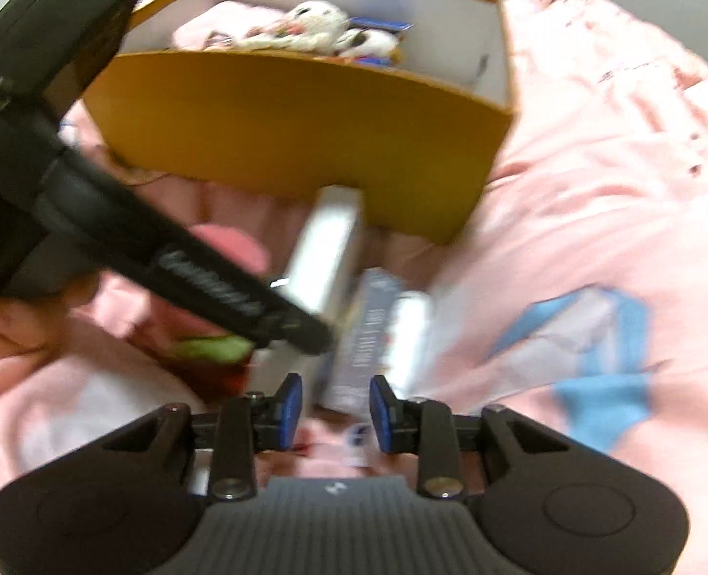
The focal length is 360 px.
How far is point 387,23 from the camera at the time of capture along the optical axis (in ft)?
0.923

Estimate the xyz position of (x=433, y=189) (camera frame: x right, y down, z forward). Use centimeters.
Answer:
(5.1, -6.3, 22.4)

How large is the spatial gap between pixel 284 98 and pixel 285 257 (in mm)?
127

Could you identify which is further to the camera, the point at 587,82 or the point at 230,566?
the point at 587,82

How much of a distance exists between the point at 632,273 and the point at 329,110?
0.174 metres

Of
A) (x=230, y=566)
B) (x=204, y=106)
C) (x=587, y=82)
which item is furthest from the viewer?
(x=587, y=82)

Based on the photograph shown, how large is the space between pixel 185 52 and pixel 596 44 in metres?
0.682

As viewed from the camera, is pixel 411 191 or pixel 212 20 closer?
pixel 411 191

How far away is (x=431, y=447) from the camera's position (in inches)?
2.86

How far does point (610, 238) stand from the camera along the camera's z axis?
0.408ft

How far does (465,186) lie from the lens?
21.1 cm

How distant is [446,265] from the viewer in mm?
227

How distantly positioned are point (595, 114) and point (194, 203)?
385 mm

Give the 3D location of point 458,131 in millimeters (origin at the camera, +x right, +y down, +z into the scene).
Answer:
(57, -84, 178)

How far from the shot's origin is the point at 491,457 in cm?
7.2

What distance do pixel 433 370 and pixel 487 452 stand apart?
108 mm

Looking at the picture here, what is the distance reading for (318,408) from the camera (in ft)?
0.652

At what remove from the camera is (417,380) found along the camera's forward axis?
194mm

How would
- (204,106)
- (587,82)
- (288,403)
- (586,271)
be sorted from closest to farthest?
(288,403) → (586,271) → (204,106) → (587,82)

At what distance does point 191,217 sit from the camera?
0.295 m

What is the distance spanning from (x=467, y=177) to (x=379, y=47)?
0.172m

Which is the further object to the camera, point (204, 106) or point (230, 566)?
point (204, 106)

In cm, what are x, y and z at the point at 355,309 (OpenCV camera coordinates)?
(0.1, 1.4, 22.6)
